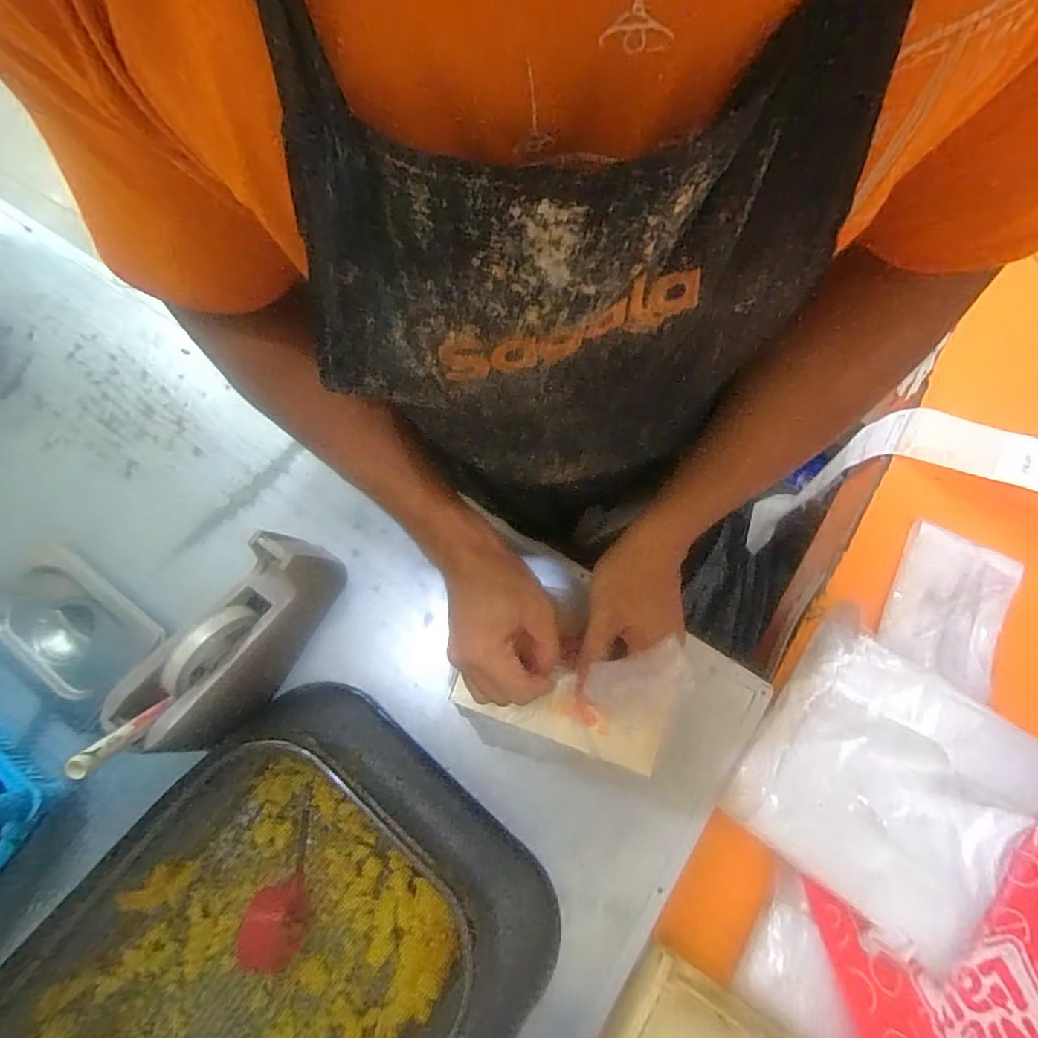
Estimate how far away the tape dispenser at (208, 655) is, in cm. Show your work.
Opposite edges: (323, 549), (137, 750)
Actual size ≈ 24.2 cm
Size in the image = √((323 − 137)² + (750 − 549)²) = 274 px
Focal length ≈ 550 px
Depth = focal length × actual size / size in the image = 550 × 24.2 / 274 = 48.6 cm
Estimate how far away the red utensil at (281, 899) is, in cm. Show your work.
Opposite edges: (305, 799), (262, 974)
Actual size ≈ 14.9 cm
Size in the image = √((305 − 262)² + (974 − 799)²) = 180 px
Depth = focal length × actual size / size in the image = 550 × 14.9 / 180 = 45.5 cm
